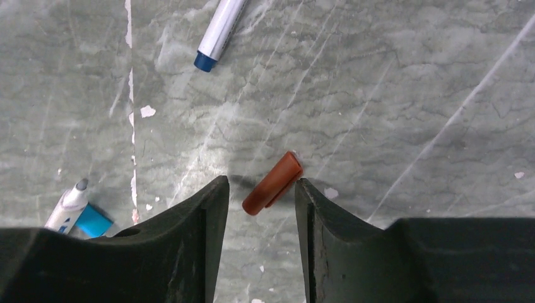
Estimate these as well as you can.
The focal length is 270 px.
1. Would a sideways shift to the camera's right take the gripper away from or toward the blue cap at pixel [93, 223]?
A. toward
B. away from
B
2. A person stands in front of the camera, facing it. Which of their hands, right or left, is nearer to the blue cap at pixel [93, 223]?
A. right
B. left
A
